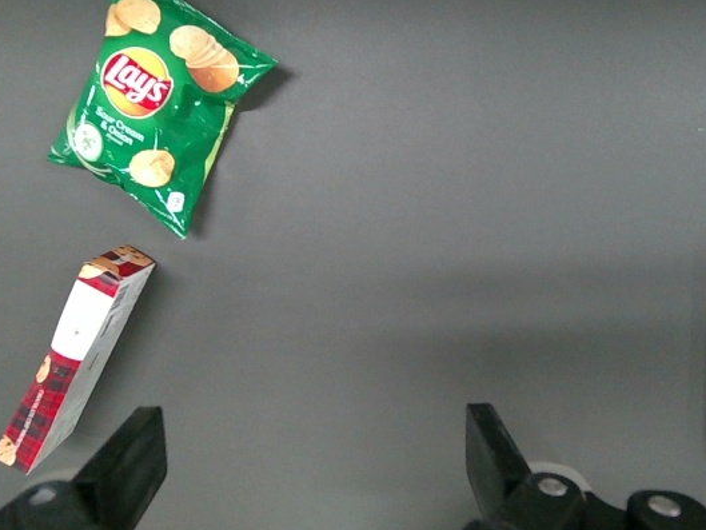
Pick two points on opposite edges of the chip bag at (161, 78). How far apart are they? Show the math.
True span ≈ 18.6 cm
Endpoints: (108, 182), (197, 11)
Span in pixels = √((197 - 108)² + (182 - 11)²) = 193 px
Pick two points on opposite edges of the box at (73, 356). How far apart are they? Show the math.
True span ≈ 24.5 cm
Endpoints: (18, 467), (128, 246)
Span in pixels = √((128 - 18)² + (467 - 246)²) = 247 px
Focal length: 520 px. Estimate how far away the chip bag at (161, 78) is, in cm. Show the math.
Distance from the camera = focal length · true span / span in pixels = 520 · 18.6 / 193 = 50.1 cm
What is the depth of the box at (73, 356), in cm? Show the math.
Distance from the camera = focal length · true span / span in pixels = 520 · 24.5 / 247 = 51.6 cm
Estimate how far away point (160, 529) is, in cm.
62.3
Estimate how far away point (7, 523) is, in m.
0.10
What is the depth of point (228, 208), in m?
0.55
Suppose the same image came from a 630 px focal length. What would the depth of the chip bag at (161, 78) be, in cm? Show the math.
Distance from the camera = focal length · true span / span in pixels = 630 · 18.6 / 193 = 60.7 cm
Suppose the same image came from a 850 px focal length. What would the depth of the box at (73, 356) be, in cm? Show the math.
Distance from the camera = focal length · true span / span in pixels = 850 · 24.5 / 247 = 84.3 cm
